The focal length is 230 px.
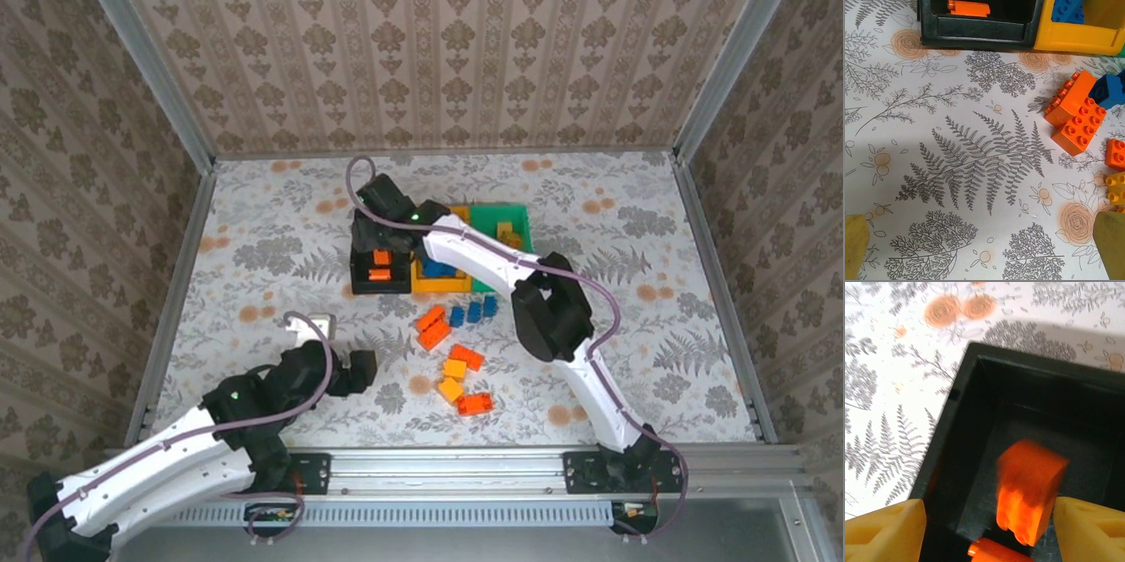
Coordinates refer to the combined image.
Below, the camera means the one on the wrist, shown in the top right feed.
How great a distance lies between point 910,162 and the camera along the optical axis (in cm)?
20.0

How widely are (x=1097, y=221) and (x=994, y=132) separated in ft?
0.495

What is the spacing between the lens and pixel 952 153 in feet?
0.703

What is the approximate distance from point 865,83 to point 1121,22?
0.294 meters

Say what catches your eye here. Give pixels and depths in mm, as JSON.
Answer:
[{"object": "counter", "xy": [963, 146], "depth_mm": 220}]

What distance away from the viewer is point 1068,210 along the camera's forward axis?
22.8 centimetres

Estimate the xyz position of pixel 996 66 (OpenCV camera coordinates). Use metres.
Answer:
(0.013, -0.085, 0.263)

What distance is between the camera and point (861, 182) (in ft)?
0.604

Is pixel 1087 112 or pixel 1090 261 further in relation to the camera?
pixel 1087 112

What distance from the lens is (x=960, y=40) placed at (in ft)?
0.733

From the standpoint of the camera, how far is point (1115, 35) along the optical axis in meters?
0.274

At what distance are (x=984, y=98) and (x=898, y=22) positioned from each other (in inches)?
5.04

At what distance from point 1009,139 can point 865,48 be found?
174mm

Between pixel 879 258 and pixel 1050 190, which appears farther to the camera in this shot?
pixel 1050 190

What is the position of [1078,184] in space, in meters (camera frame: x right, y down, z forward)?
(0.098, 0.047, 0.241)

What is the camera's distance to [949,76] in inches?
9.50

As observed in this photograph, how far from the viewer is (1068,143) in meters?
0.240

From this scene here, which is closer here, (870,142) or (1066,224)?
(870,142)
